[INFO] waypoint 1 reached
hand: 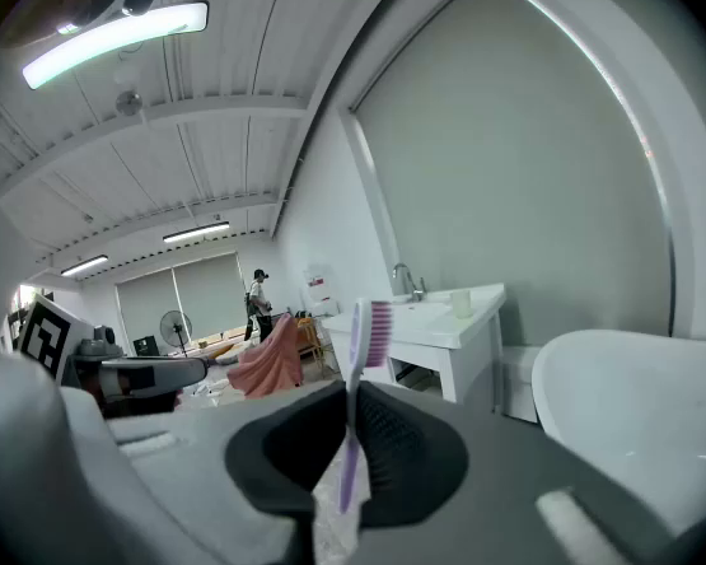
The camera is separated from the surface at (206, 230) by 2.6 metres.
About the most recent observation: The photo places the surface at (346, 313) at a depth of 1.4 metres.
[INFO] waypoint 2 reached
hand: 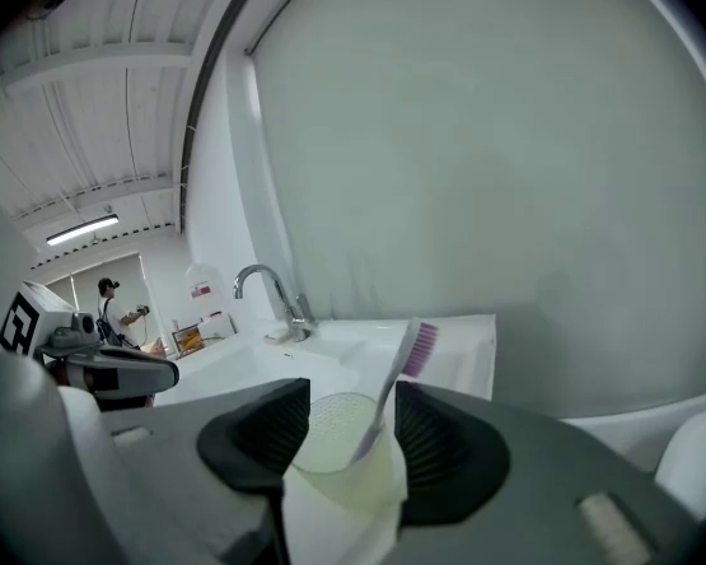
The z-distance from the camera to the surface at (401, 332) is 0.4 metres.
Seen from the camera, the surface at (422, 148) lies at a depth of 0.4 metres.
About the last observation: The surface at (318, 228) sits 0.7 metres from the camera.
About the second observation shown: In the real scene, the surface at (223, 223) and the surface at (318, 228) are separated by 0.7 metres, point to point.
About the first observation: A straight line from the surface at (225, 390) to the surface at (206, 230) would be 2.5 metres long.
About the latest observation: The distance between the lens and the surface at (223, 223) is 1.0 metres.
